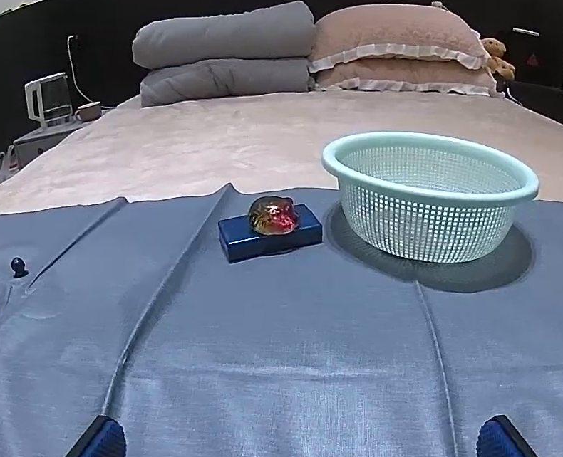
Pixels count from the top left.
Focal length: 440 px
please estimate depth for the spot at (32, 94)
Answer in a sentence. It's 1.574 meters away.
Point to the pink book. I can't find the pink book in this picture.
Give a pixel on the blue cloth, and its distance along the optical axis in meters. (301, 375), 0.258 meters
